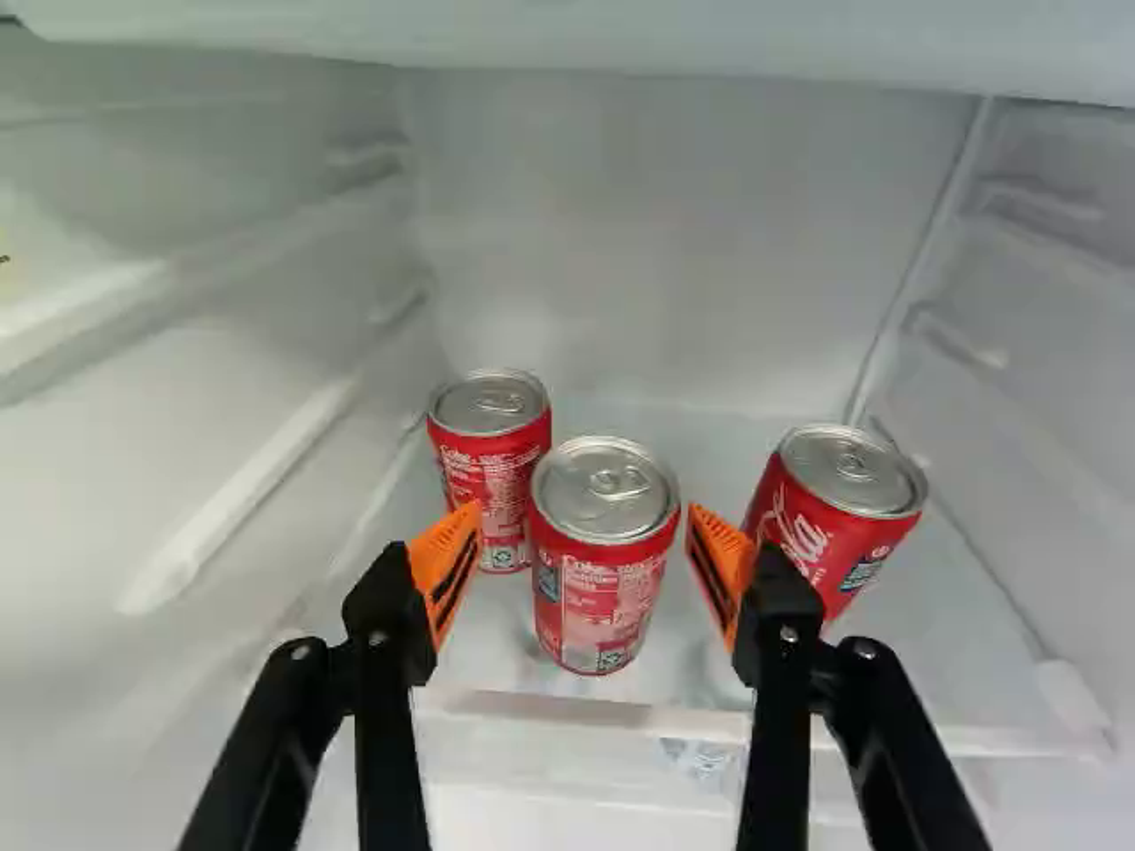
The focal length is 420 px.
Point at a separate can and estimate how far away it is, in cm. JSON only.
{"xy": [605, 497], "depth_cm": 15.1}
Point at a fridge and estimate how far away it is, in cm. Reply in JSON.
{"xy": [742, 222], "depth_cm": 30.0}
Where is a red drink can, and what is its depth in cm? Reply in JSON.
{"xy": [837, 497], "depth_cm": 15.8}
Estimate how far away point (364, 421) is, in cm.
26.5
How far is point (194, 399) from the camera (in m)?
0.156
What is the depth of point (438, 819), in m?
0.296
